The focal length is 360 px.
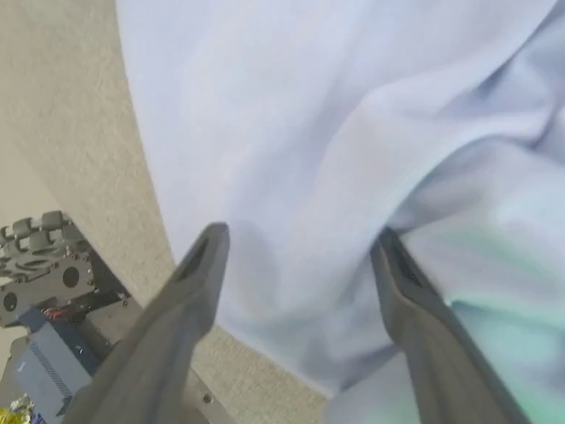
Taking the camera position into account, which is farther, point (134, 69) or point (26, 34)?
point (26, 34)

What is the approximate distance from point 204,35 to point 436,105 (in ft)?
0.310

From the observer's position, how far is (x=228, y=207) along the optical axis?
0.127 meters

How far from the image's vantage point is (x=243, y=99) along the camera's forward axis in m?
0.134

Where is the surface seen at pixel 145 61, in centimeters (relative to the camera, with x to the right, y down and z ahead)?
(-5.9, -6.5, 15.2)

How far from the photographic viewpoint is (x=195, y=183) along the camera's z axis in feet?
0.459

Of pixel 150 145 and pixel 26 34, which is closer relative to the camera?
pixel 150 145

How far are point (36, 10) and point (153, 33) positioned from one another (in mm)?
86

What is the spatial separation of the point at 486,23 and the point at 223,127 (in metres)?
0.094

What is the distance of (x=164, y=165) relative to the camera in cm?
14.8

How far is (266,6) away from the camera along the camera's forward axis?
130 millimetres

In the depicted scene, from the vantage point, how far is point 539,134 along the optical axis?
0.346ft

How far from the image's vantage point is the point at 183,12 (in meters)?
0.147

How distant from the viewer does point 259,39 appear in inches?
5.16

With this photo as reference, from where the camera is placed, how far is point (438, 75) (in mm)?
108

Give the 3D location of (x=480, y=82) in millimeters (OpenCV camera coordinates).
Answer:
(62, -40, 111)

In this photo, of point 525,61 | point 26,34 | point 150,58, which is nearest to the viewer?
point 525,61

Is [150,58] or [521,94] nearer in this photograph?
[521,94]

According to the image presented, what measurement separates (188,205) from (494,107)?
0.112m

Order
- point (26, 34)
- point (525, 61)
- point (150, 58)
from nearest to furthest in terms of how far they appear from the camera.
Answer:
point (525, 61) < point (150, 58) < point (26, 34)

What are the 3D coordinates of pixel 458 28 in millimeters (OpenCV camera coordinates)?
(55, -57, 109)

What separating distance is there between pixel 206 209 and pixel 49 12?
143 millimetres
